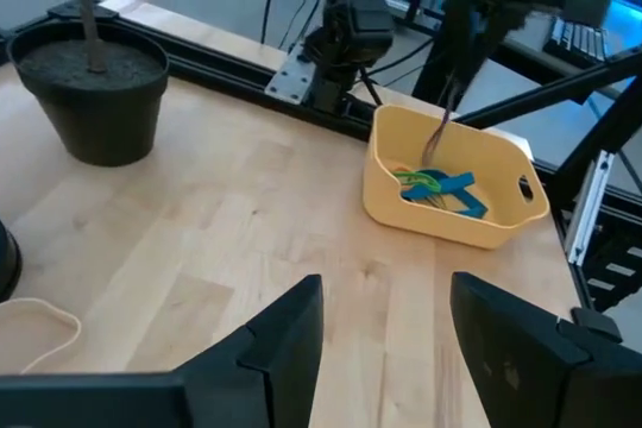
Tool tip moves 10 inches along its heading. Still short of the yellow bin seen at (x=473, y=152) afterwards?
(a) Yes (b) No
(a)
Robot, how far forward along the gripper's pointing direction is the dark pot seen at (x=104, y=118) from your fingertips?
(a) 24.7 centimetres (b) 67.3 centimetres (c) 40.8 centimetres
(a)
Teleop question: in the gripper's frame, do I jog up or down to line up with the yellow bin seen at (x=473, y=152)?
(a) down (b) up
(a)
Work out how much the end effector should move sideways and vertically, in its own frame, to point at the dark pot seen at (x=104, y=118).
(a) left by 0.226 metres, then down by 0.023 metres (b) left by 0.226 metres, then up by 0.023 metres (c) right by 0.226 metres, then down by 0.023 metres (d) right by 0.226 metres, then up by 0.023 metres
(b)
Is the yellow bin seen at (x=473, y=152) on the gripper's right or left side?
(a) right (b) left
(a)
